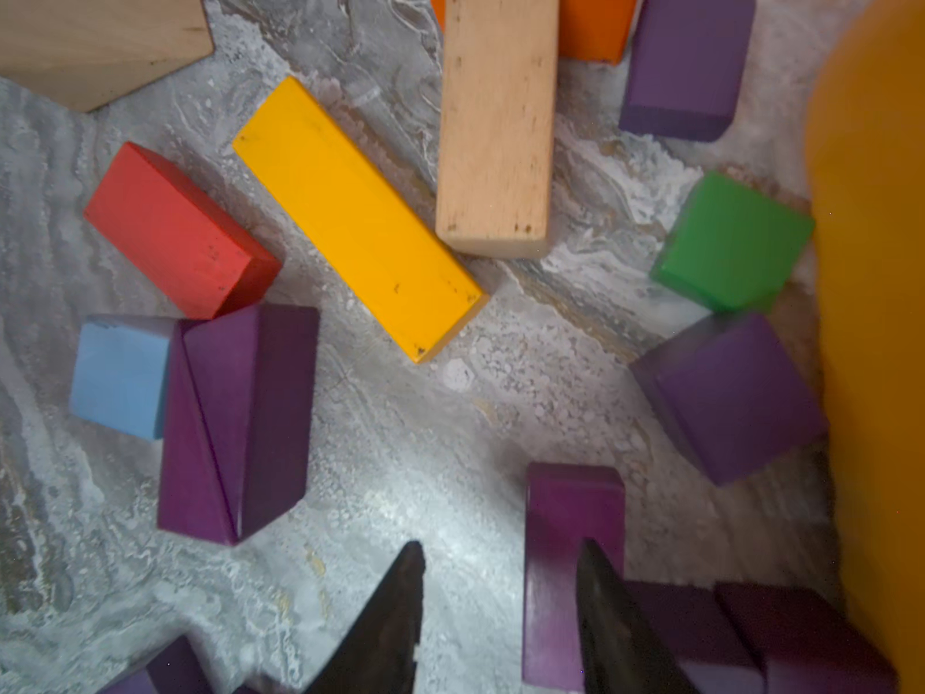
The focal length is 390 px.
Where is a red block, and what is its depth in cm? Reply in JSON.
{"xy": [152, 213], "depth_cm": 12.9}
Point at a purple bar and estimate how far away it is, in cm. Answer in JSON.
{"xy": [684, 615], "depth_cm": 11.0}
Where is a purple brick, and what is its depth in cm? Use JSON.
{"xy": [815, 656], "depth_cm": 9.4}
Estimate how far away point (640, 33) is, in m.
0.108
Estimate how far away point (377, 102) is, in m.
0.133
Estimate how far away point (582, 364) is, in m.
0.126
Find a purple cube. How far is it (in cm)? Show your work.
Pixel: (692, 37)
Endpoints: (631, 56), (742, 74)
Size in pixels = √((742 − 631)² + (74 − 56)²) = 112 px
Real size ≈ 2.9 cm
Depth = focal length × real size / size in pixels = 390 × 2.9 / 112 = 10.1 cm
